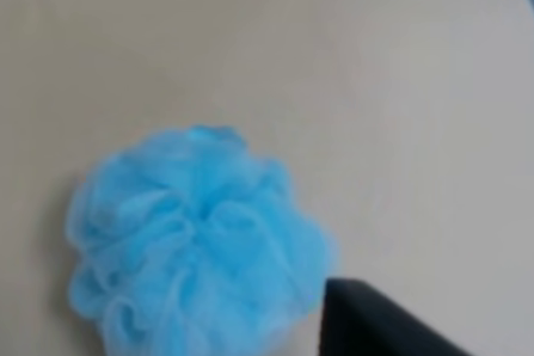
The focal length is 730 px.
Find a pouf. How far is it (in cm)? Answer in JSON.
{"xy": [194, 251], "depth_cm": 34.7}
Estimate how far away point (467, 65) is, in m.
0.50
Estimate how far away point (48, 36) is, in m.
0.53
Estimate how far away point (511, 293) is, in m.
0.43
